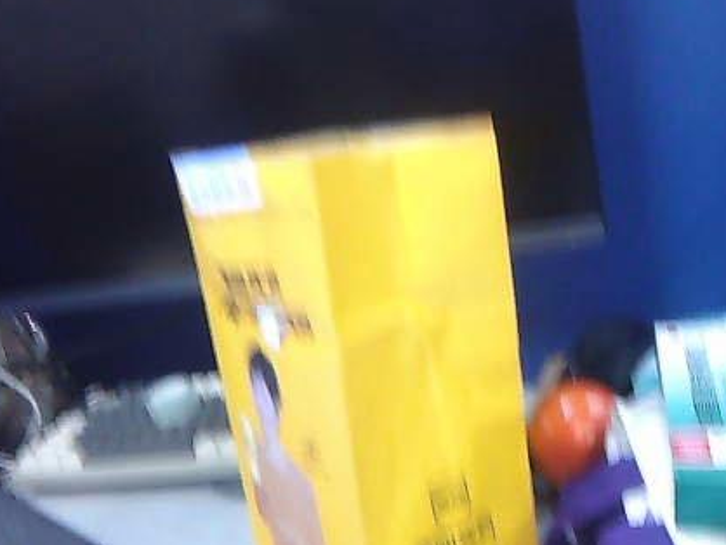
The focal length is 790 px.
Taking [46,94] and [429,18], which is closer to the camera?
[429,18]

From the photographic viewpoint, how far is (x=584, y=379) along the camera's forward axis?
0.612 meters

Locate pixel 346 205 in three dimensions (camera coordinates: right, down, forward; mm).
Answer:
(-7, -27, 325)

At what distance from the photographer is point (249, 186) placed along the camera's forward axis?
1.154 ft

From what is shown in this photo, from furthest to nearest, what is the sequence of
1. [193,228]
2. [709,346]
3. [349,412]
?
1. [709,346]
2. [193,228]
3. [349,412]

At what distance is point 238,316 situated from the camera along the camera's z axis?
0.397m

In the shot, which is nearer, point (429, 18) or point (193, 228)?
point (193, 228)

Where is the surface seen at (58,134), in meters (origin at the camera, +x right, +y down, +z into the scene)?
(-0.259, -0.118, 0.711)

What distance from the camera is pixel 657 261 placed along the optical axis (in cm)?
69.7

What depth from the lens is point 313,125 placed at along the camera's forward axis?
63.7 cm

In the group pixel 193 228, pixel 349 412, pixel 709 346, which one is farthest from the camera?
pixel 709 346

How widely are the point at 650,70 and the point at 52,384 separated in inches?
26.36

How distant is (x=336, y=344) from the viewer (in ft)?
1.071

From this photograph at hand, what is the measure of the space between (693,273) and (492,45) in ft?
0.942

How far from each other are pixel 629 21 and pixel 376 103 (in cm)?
22.8

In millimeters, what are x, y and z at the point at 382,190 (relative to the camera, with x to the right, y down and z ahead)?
(8, -35, 334)

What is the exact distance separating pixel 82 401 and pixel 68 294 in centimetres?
18.1

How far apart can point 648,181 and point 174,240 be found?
41.8 cm

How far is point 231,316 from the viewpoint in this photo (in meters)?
0.403

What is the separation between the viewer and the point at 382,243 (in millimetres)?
335

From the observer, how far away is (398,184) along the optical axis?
0.339 metres

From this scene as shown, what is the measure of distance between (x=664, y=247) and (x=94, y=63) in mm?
513

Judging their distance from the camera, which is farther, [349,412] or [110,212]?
[110,212]
